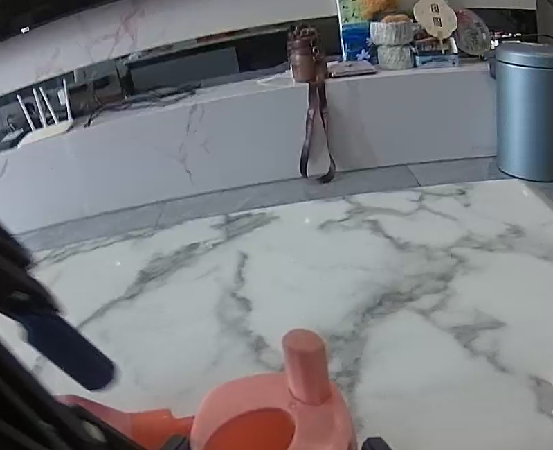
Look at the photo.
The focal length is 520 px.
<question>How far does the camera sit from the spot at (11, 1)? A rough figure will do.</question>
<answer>around 1.48m</answer>
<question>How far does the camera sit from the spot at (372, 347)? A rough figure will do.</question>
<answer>around 0.24m</answer>
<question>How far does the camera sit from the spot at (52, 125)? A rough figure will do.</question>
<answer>around 1.64m</answer>
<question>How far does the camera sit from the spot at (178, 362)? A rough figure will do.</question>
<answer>around 0.26m</answer>
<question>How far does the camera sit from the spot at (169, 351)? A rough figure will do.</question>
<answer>around 0.27m</answer>
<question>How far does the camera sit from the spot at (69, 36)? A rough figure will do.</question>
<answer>around 1.63m</answer>
